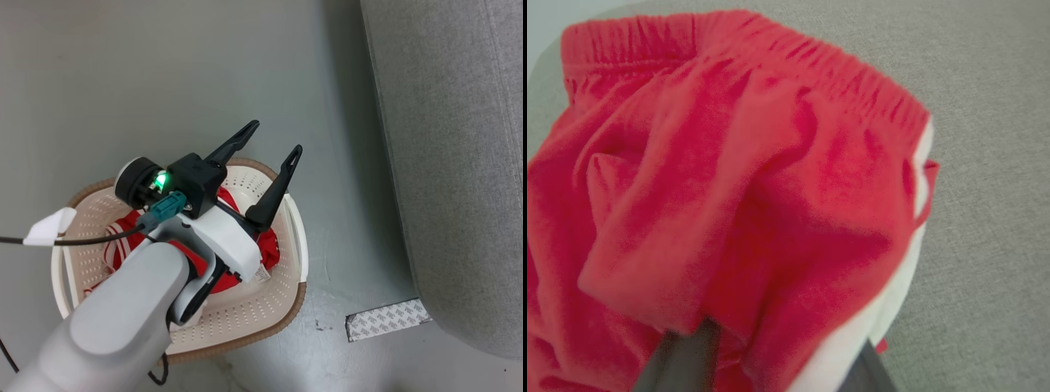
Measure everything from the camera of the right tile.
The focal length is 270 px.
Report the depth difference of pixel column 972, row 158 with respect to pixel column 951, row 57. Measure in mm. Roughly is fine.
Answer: -21 millimeters
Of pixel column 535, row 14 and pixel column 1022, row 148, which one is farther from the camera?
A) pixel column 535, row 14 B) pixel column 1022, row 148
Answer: A)
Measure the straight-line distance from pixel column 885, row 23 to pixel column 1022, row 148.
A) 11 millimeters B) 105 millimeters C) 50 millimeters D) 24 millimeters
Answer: B)
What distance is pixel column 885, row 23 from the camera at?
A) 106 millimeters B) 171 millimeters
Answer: B)
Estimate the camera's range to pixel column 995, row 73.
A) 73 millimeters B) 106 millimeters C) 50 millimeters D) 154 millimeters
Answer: D)
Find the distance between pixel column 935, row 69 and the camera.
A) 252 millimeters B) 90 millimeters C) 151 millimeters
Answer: C)
